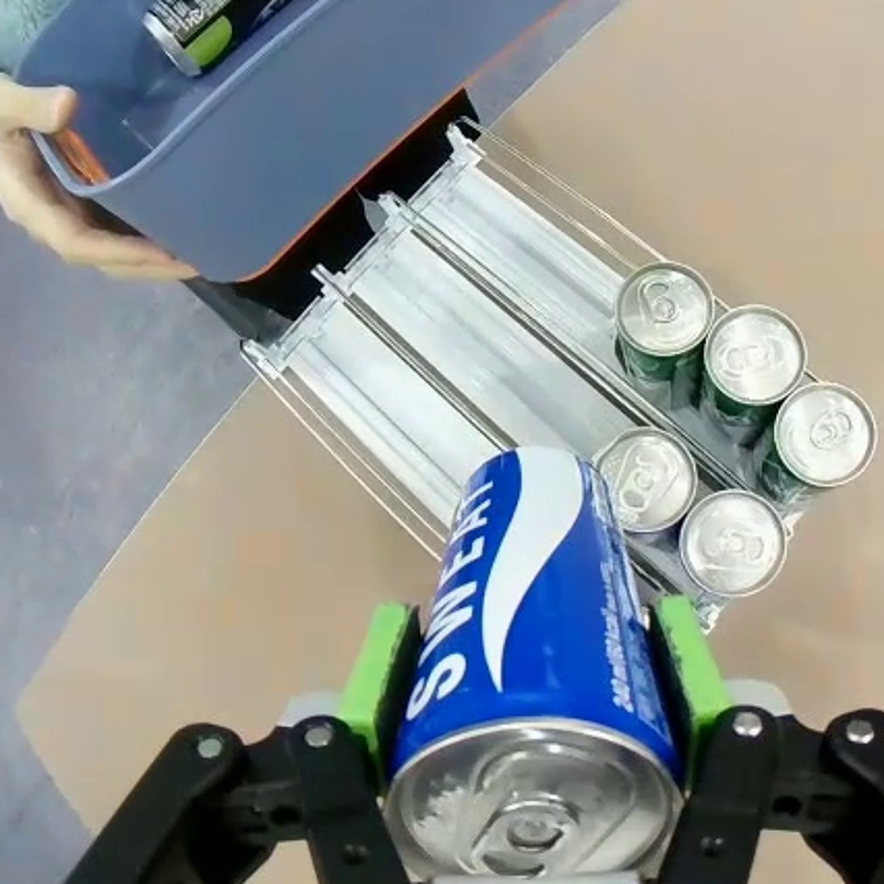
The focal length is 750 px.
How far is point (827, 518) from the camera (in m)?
0.474
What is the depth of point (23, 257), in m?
1.825
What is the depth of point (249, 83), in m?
0.239
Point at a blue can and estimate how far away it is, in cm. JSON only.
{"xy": [537, 595], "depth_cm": 13.2}
